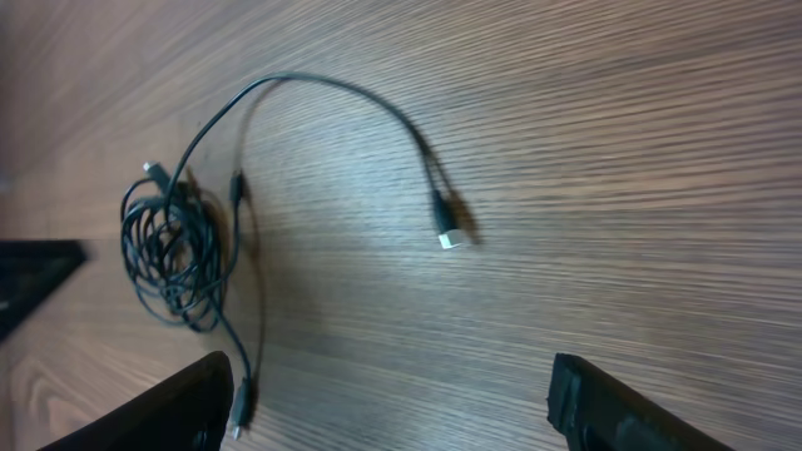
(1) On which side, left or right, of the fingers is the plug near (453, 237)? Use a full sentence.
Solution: To reach the plug near (453, 237), the hand has to go right.
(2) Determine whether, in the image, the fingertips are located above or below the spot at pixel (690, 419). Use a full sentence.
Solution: In the image, the fingertips are above the spot at pixel (690, 419).
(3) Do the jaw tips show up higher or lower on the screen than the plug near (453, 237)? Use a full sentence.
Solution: In the photo, the jaw tips appear lower than the plug near (453, 237).
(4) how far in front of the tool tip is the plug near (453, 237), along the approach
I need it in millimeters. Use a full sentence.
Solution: Along the tool axis, the plug near (453, 237) sits beyond the tool tip by 103 millimeters.
